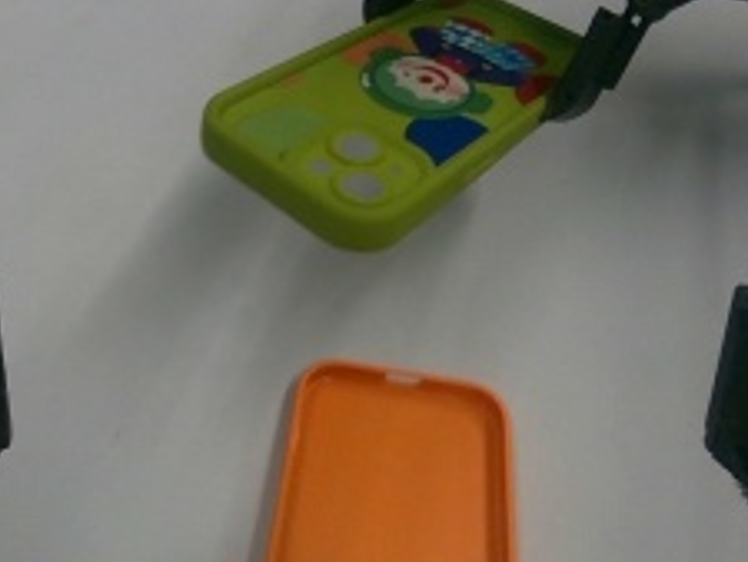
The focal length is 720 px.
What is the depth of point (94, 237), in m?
0.304
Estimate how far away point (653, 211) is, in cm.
33.1
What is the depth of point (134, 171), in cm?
33.0
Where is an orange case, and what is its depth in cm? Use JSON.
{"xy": [393, 510], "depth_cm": 23.4}
